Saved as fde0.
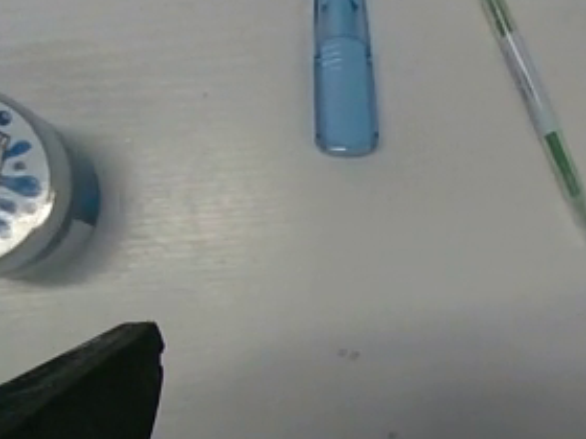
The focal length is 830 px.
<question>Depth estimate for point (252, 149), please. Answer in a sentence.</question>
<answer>It's about 14.1in away.</answer>
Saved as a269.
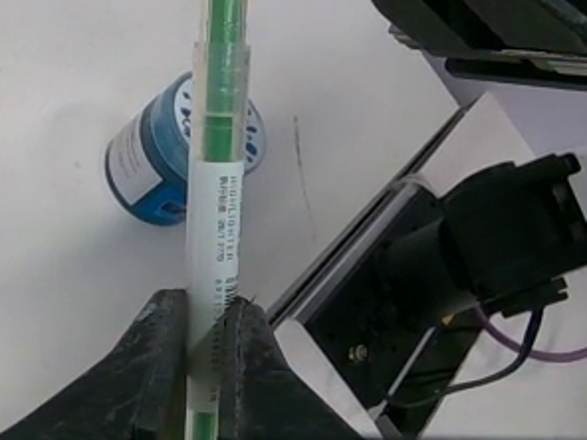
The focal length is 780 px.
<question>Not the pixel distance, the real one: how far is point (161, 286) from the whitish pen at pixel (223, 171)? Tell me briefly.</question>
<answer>Best guess: 12.2in.</answer>
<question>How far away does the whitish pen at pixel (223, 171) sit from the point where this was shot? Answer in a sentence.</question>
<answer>I'd say 5.2in.</answer>
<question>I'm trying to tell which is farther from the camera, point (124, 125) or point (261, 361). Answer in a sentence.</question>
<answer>Point (124, 125) sits farther back.</answer>
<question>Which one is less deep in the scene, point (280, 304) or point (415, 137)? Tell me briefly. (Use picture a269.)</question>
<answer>Looks like point (280, 304).</answer>
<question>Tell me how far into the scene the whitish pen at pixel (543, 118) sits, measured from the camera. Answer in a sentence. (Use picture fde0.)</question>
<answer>I'd say 14.2in.</answer>
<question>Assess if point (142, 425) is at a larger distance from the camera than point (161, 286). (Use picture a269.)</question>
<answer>no</answer>
